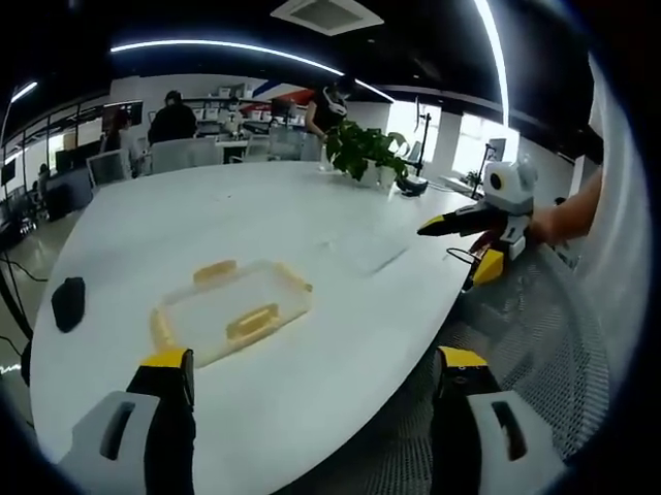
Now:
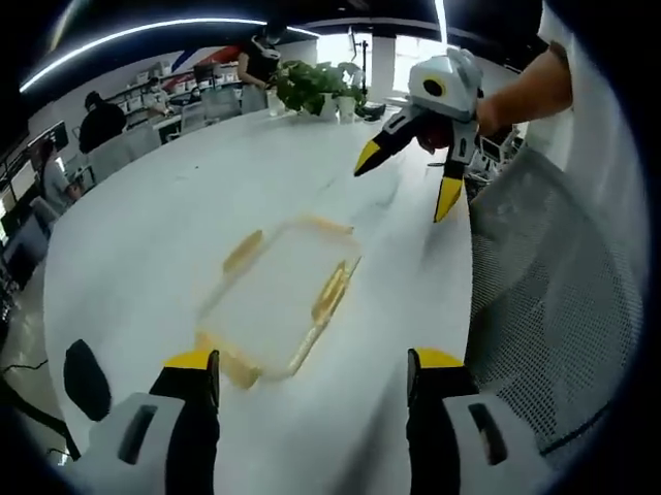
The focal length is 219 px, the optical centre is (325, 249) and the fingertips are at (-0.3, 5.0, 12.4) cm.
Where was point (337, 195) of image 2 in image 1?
[324, 255]
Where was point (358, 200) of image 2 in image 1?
[343, 265]
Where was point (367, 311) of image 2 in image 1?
[285, 353]
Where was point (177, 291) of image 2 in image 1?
[161, 279]
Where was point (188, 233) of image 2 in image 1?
[194, 244]
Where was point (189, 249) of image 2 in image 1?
[187, 255]
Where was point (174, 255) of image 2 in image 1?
[175, 254]
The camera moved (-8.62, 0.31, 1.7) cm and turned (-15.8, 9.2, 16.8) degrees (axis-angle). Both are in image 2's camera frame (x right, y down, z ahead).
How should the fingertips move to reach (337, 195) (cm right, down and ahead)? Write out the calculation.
In image 1: (324, 255)
Lens distortion: small
With the camera's turn undone = (324, 255) rotated by (15.8, -9.2, -16.8) degrees = (281, 199)
Disparity in x = 281 − 337 = -56 px
Pixels from centre = 281 − 325 = -44 px
Depth = (focal length × move right − pixels from centre × move ahead) / disparity = (219 × (-8.62) − (-44) × 1.7) / (-56) = (-1887.78 − (-74.8)) / (-56) = -1812.98 / (-56) = 32.4 cm
Right of the camera ≈ 1.7 cm
Down from the camera ≈ -8.2 cm
Offset = (right, down, depth) − fingertips = (1.7, -8.2, 32.4) − (-0.3, 5.0, 12.4) = (2.0, -13.2, 20.0) cm
Would closing now pinch that exact spot? no
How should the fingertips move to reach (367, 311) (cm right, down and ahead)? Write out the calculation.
In image 1: (285, 353)
Lens distortion: small
With the camera's turn undone = (285, 353) rotated by (15.8, -9.2, -16.8) degrees = (275, 300)
Disparity in x = 275 − 367 = -92 px
Pixels from centre = 275 − 325 = -50 px
Depth = (focal length × move right − pixels from centre × move ahead) / disparity = (219 × (-8.62) − (-50) × 1.7) / (-92) = (-1887.78 − (-85)) / (-92) = -1802.78 / (-92) = 19.6 cm
Right of the camera ≈ 3.9 cm
Down from the camera ≈ 5.8 cm
Offset = (right, down, depth) − fingertips = (3.9, 5.8, 19.6) − (-0.3, 5.0, 12.4) = (4.2, 0.8, 7.2) cm
Would closing now pinch that exact spot? no
